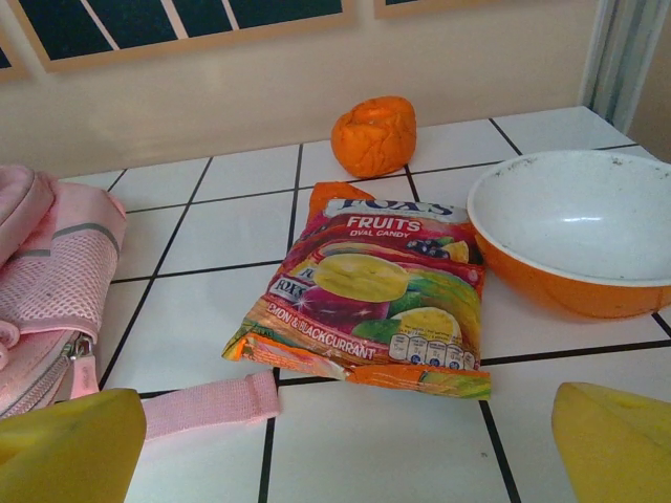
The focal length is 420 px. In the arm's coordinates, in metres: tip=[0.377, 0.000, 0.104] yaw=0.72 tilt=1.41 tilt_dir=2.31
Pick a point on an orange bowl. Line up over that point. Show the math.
Orange bowl: at (577, 225)
Where the gripper would land: below the image
Error right in the image ~ 0.130 m
Error up in the image ~ 0.147 m
Image right, in the arm's axes = (cos(yaw), sin(yaw)) = (cos(0.72), sin(0.72)) = (0.752, 0.659)
Image up, in the arm's axes = (-sin(yaw), cos(yaw)) = (-0.659, 0.752)
Move = error right * image right + error up * image up = 0.130 * (0.752, 0.659) + 0.147 * (-0.659, 0.752) = (0.001, 0.196) m
New position = tip + move = (0.377, 0.000) + (0.001, 0.196) = (0.378, 0.196) m
Length of the move = sqrt(0.001**2 + 0.196**2) = 0.196 m
Lined up before the move (within 0.02 m)? 0.196 >= 0.02, so no
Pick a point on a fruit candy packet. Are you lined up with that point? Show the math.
Fruit candy packet: at (367, 304)
Where the gripper would land: below the image
Error right in the image ~ 0.006 m
Error up in the image ~ 0.097 m
Image right, in the arm's axes = (cos(yaw), sin(yaw)) = (cos(0.72), sin(0.72)) = (0.752, 0.659)
Image up, in the arm's axes = (-sin(yaw), cos(yaw)) = (-0.659, 0.752)
Move = error right * image right + error up * image up = 0.006 * (0.752, 0.659) + 0.097 * (-0.659, 0.752) = (-0.059, 0.077) m
New position = tip + move = (0.377, 0.000) + (-0.059, 0.077) = (0.318, 0.077) m
Length of the move = sqrt((-0.059)**2 + 0.077**2) = 0.097 m
Lined up (within 0.02 m)? 0.097 >= 0.02, so no
